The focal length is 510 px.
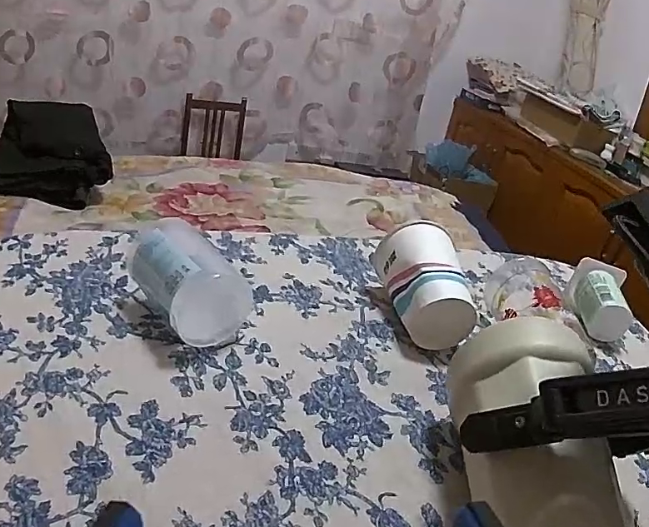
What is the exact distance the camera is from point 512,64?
2287 millimetres

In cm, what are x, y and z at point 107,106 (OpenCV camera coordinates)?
(-85.1, -67.3, 187.6)

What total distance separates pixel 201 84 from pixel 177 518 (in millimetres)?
2012

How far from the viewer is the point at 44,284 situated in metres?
0.344

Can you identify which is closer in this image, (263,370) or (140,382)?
(140,382)

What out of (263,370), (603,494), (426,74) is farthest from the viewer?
(426,74)

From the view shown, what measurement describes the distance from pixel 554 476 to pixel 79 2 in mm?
2100

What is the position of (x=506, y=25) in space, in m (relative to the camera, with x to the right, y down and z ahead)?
(0.860, -1.190, 2.180)

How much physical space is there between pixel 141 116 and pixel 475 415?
2028mm

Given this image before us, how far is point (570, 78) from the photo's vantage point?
1981 millimetres

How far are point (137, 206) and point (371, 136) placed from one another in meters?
1.390

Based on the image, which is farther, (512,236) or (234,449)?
(512,236)

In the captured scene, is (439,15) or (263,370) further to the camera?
(439,15)

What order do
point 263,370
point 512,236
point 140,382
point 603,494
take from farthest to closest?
point 512,236 > point 263,370 > point 140,382 > point 603,494

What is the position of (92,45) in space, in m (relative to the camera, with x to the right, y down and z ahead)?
(-0.873, -0.902, 1.736)

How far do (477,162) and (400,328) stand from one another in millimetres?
1975

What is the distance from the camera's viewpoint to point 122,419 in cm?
25.2

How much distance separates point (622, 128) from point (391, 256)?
6.105 ft

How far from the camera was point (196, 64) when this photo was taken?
1921 mm

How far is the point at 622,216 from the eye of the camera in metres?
0.201

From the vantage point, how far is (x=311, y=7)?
1931mm

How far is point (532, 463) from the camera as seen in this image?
7.54 inches

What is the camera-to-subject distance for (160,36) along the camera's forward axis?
181.7 centimetres
